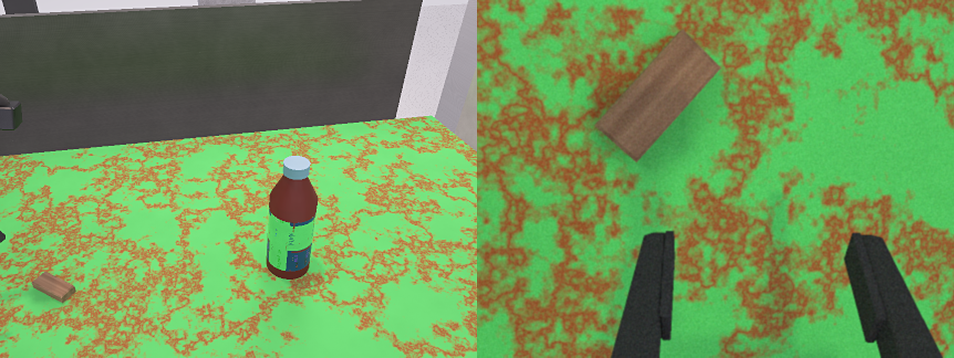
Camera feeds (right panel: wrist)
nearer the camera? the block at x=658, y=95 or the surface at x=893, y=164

The block at x=658, y=95

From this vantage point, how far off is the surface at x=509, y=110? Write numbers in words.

Nineteen centimetres

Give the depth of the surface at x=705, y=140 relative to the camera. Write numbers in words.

Twenty-two centimetres

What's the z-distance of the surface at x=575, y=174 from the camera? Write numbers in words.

Twenty centimetres

